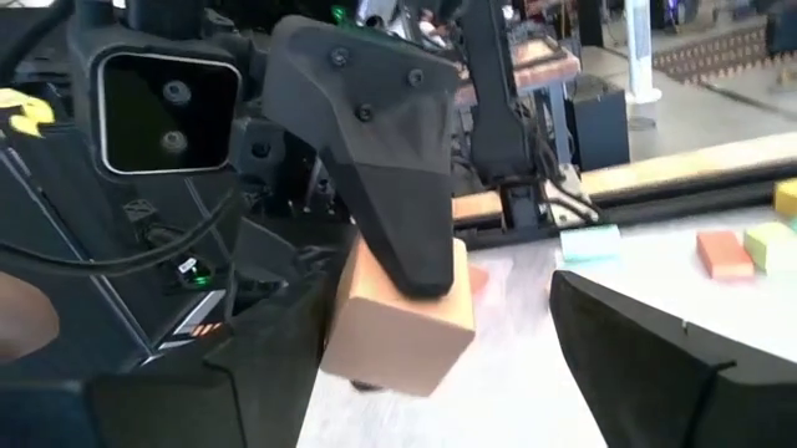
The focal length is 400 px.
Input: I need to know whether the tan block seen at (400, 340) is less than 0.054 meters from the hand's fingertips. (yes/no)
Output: yes
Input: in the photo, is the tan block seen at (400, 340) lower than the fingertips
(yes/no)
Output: yes
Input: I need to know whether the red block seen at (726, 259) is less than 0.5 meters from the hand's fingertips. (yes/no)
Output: yes
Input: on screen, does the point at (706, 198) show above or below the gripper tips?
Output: above
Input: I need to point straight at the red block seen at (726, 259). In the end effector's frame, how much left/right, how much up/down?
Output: 0.300 meters right, 0.110 meters down
